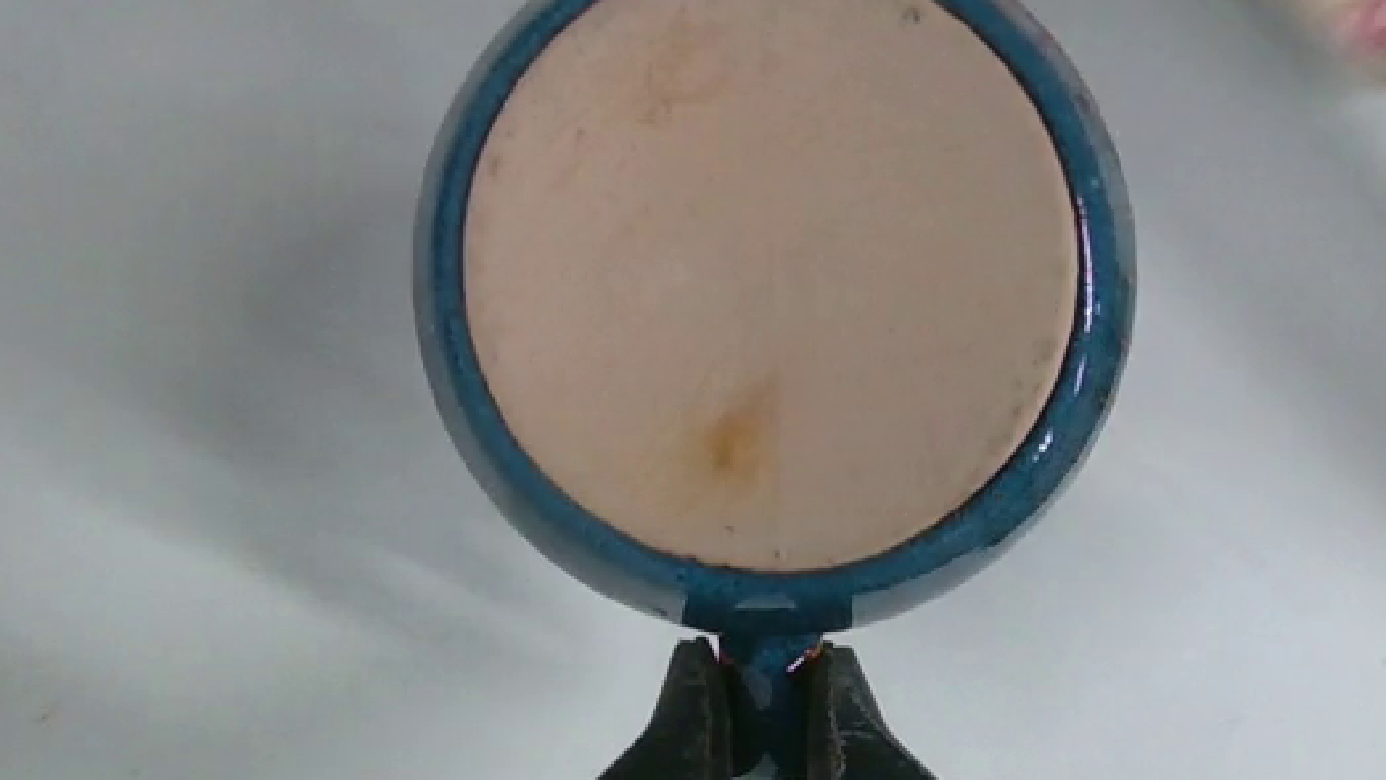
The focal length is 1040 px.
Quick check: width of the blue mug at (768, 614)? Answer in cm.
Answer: Close to 7.3 cm.
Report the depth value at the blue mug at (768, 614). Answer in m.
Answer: I'd say 0.112 m.
